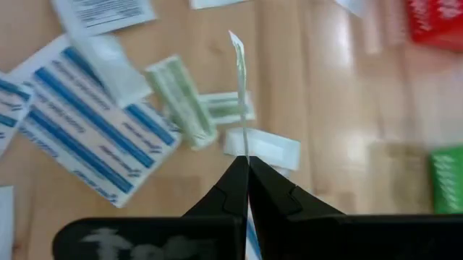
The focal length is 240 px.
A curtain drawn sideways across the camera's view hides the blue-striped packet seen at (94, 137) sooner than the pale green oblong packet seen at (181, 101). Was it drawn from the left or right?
Left
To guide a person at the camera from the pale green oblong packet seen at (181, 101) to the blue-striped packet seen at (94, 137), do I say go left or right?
Left
